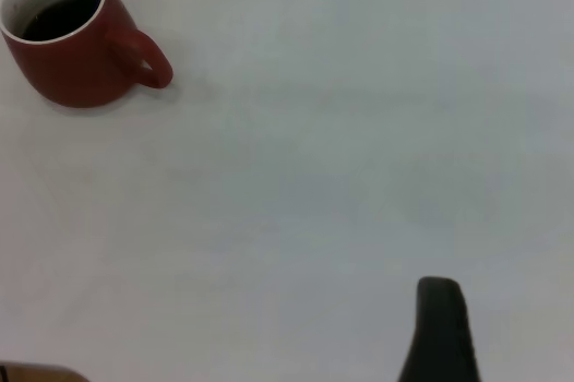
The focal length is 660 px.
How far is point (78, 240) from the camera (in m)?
0.500
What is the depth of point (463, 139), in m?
0.543
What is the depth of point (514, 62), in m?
0.581
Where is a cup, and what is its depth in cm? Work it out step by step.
Pixel: (71, 59)
Endpoints: (29, 82), (125, 6)
Apparent size = √((125 - 29)² + (82 - 6)²) = 122 px
Physical size ≈ 9.9 cm
Distance = focal length · physical size / apparent size = 660 · 9.9 / 122 = 53.6 cm
